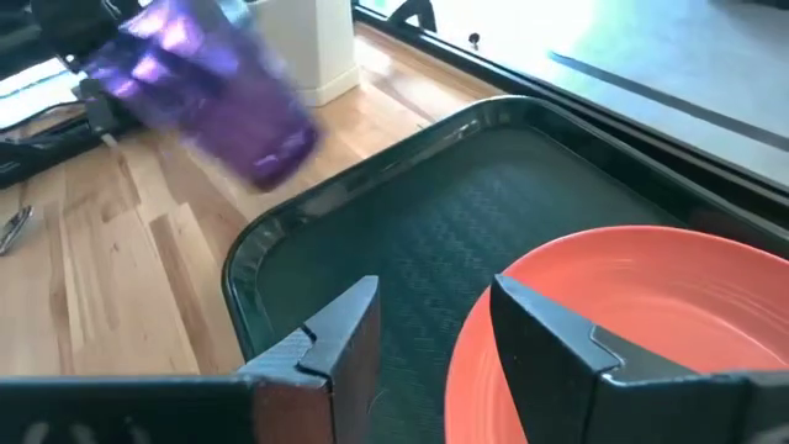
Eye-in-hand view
Question: Relative to the gripper, how far over to the left or right is the tray at [511, 178], in centimetres?
Answer: Right by 9.2 cm.

Question: How far forward must the end effector still travel before its fingertips draw even with the tray at [511, 178], in centimetres?
Answer: About 27.6 cm.

